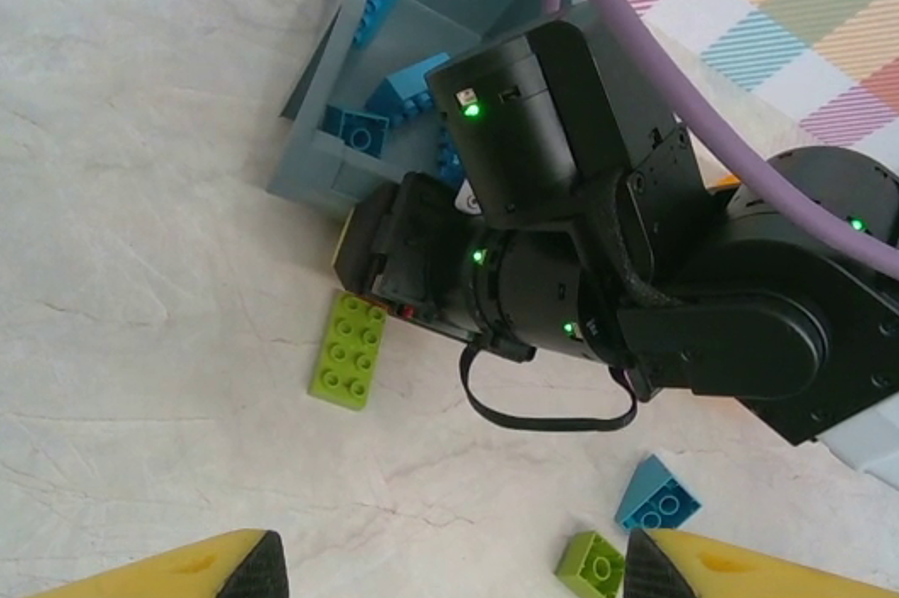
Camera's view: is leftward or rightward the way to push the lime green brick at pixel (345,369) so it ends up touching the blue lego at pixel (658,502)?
Rightward
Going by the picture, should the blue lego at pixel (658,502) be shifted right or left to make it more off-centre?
Right
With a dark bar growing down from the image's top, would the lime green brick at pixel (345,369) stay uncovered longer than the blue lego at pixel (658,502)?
No
